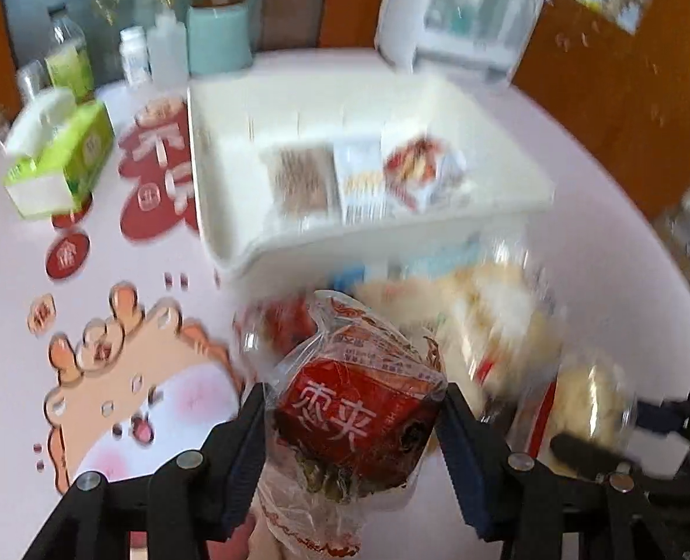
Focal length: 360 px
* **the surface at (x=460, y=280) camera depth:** 27.4 centimetres
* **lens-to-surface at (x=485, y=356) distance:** 25.4 centimetres
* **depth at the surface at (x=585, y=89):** 145.8 centimetres
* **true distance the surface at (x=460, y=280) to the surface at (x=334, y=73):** 27.8 centimetres
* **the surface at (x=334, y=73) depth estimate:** 36.7 centimetres
